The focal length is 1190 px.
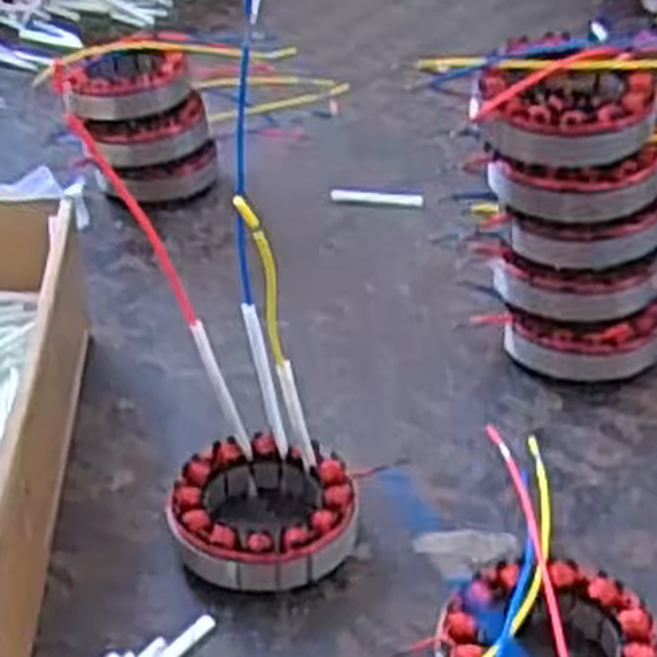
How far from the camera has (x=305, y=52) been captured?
41.49 inches

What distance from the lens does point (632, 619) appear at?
477mm

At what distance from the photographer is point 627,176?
23.65 inches

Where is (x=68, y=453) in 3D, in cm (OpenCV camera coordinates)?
(-13.5, 6.4, 60.8)

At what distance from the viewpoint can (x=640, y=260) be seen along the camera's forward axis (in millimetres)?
644

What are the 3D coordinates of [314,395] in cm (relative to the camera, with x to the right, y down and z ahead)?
(-0.8, 3.8, 66.5)

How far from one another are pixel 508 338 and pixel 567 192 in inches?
3.84

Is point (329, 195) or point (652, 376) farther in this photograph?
point (329, 195)

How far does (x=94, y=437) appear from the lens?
0.625 meters

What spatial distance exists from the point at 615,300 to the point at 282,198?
0.283 metres

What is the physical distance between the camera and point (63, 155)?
2.761ft

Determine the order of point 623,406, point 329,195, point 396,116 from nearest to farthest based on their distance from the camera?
point 623,406, point 329,195, point 396,116

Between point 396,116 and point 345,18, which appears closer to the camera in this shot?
point 396,116

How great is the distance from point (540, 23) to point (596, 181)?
540mm

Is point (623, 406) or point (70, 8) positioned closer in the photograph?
point (623, 406)

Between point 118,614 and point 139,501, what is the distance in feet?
0.250

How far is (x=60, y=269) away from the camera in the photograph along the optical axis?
595 mm

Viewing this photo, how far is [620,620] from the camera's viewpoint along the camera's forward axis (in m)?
0.476

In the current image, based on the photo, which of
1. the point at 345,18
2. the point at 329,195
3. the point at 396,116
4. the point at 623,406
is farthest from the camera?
the point at 345,18

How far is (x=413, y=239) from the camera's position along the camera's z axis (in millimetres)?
790

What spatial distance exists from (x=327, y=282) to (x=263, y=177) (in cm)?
15.2

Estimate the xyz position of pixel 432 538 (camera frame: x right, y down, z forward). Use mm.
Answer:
(49, 99, 557)

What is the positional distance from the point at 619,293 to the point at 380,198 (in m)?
0.235
